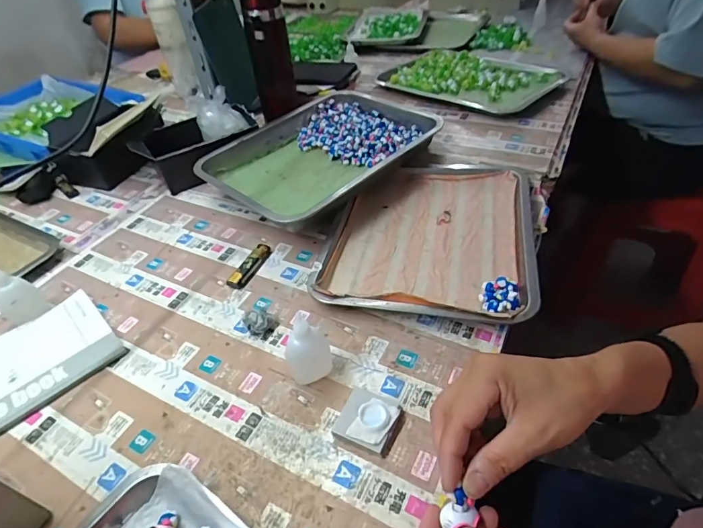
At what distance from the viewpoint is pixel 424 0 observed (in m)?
1.170

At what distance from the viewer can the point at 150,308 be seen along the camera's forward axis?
0.527 m

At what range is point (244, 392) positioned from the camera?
1.409ft

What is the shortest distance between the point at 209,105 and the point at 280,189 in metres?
0.179

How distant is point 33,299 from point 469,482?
0.534 m

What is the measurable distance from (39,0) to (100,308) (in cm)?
162.5

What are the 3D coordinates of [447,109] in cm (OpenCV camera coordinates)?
(17.2, -27.5, 76.3)

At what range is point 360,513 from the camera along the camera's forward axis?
33.4cm

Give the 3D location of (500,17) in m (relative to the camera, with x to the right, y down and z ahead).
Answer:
(0.344, -0.567, 0.990)

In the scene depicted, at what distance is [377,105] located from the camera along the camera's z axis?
0.740m

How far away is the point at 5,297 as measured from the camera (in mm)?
491

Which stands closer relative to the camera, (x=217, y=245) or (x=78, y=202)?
(x=217, y=245)

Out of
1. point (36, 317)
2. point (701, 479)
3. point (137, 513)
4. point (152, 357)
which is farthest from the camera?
point (701, 479)

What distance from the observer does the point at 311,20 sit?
1146 mm

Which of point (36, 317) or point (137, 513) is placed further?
point (36, 317)

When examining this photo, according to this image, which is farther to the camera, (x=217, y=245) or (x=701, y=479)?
(x=701, y=479)

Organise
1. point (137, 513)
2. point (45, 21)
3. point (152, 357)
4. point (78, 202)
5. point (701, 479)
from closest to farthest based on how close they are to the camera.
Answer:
point (137, 513) → point (152, 357) → point (78, 202) → point (701, 479) → point (45, 21)

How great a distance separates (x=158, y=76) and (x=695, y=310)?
1.413 m

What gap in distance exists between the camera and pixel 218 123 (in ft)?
2.239

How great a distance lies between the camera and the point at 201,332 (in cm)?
49.2

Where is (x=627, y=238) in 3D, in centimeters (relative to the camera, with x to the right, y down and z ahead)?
(83.0, -7.7, 128.3)

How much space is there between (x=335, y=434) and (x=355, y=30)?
3.211 feet

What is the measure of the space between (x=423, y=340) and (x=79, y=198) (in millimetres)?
638
